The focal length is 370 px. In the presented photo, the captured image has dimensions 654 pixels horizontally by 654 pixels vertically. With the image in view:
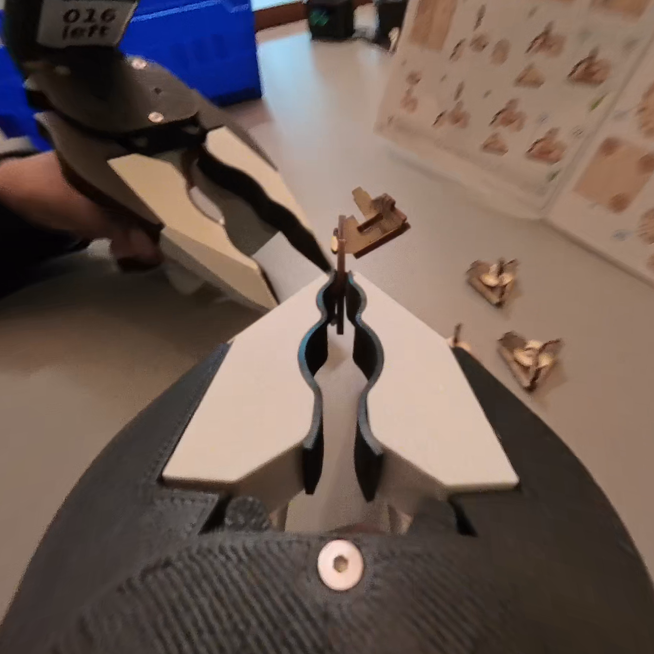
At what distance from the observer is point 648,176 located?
0.21 m

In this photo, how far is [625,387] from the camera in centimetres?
18.7

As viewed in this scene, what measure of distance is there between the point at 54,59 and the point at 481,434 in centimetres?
23.9

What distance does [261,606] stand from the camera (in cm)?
4.8

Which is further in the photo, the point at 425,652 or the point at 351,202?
the point at 351,202

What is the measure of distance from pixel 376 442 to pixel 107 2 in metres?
0.22

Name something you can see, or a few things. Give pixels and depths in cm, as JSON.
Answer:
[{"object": "upright printed assembly-instruction sheet", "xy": [596, 79], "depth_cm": 21.6}]

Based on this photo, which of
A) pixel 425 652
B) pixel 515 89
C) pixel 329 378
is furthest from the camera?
pixel 515 89

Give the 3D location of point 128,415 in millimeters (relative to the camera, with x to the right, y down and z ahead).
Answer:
(-107, 47, 212)

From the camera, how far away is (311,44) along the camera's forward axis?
585 millimetres

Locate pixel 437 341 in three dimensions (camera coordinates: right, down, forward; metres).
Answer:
(0.029, 0.004, 0.096)

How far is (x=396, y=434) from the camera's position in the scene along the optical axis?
73mm

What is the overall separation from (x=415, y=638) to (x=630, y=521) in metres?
0.17

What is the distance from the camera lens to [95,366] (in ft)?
0.77

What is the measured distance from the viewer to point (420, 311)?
0.762 ft

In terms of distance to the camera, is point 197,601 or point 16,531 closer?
point 197,601

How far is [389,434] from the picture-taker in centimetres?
7.3

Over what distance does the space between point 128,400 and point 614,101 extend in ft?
1.11
